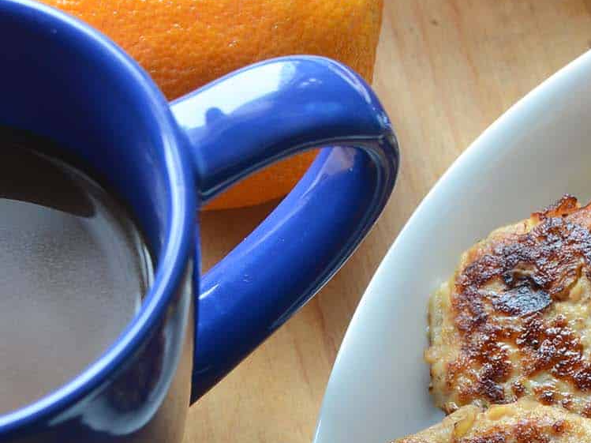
What's the physical length of the mug handle located at column 304, row 215? Reply in plain English.
Roughly 2.8 in.
Quick one: is the mug handle located at column 304, row 215 under 2 in wide?
Yes.
what depth is the mug handle located at column 304, row 215 at
Reply in plain English.
About 16.3 in.
